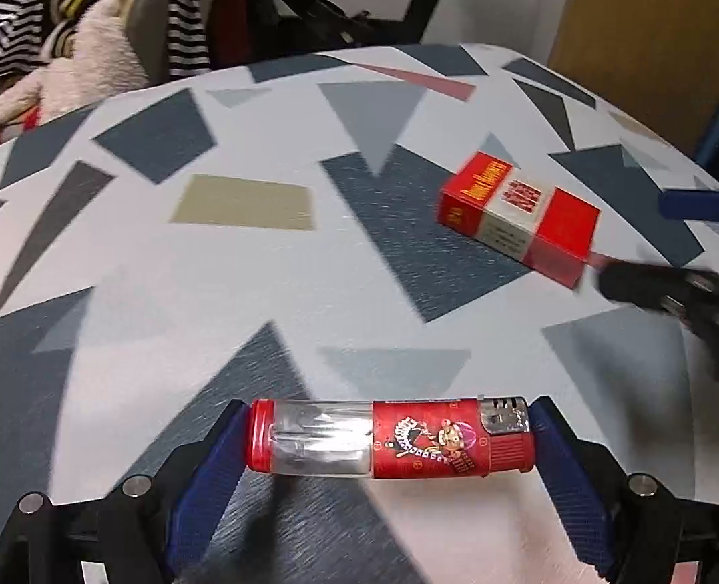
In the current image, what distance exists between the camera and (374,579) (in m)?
0.119

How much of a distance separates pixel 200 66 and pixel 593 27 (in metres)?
0.602

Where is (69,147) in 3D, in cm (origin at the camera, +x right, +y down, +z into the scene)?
(-25.7, -12.5, 27.9)

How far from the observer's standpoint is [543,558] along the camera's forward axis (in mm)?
122

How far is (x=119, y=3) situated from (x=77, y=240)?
1.324 feet

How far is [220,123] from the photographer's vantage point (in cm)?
29.9

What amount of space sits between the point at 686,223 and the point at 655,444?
0.220 metres

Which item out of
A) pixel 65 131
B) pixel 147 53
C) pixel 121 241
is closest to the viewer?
pixel 121 241

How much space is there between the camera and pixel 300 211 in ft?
0.768

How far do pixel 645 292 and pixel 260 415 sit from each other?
0.143 meters

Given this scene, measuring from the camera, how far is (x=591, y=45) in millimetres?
463

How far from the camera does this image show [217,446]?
0.088 metres

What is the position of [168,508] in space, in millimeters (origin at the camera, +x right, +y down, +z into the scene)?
(-38, 42, 66)

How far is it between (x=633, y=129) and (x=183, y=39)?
24.42 inches

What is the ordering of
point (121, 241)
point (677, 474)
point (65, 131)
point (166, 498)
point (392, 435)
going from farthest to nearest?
1. point (65, 131)
2. point (121, 241)
3. point (677, 474)
4. point (392, 435)
5. point (166, 498)

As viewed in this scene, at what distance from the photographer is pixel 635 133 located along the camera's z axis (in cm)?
36.5

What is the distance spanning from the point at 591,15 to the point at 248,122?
20.44 inches

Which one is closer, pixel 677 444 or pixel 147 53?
pixel 677 444

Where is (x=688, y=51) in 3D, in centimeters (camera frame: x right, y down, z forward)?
(48.8, -36.9, 38.7)

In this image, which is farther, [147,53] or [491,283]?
[147,53]

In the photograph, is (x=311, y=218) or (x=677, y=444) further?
(x=311, y=218)

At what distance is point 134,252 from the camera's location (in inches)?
8.16

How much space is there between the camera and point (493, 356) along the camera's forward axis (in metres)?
0.180
